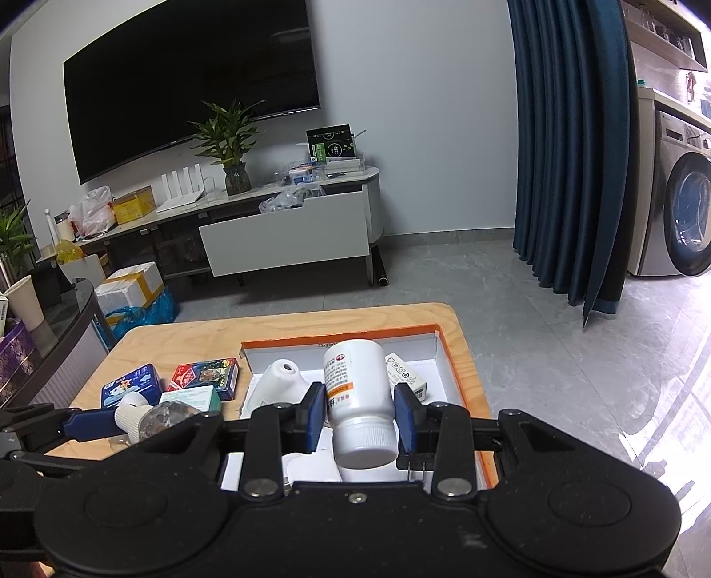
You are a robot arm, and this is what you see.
Query: Calculate the distance from the point at (398, 332) to the white pill bottle @ (360, 400). Report lengths in millimetres. Digits only.
Result: 245
Query: Calculate the distance from the point at (418, 203) to the point at (90, 161). Report lengths in millimetres. Digits only.
Result: 1812
Query: Calculate the distance from the point at (525, 259) to the point at (327, 319). Report lengths in millimetres. Digits only.
Result: 1282
Query: Calculate the distance from the point at (566, 283) to the point at (465, 455). Report lengths in millimetres. Digits only.
Result: 1331
Query: Which is further into the scene, the point at (418, 203) or the white pill bottle @ (360, 400)?
Result: point at (418, 203)
Query: Check whether the point at (525, 259) lies at a greater depth than the point at (327, 319). Return a boolean.
Result: true
Query: In this picture, how far from the camera is the point at (90, 161) in millimetres? Digits only.
Result: 1228
Query: The point at (398, 332) — depth in millimetres? Digits only.
Result: 369
